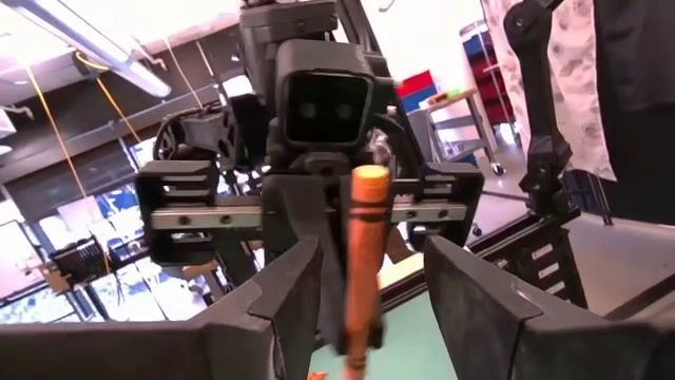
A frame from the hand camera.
Would you say pixel (30,138) or pixel (341,120) is farther from the camera? Tell me briefly. Seen from the camera, of pixel (30,138) and pixel (341,120) the further one is pixel (30,138).
More than 2.5 meters between the camera and pixel (181,98)? Yes.
What's the 3D distance pixel (362,315) to pixel (141,121) in meters? Tell me briefly. Measured point to point, pixel (362,315) and pixel (141,121) are 4.32 meters apart.
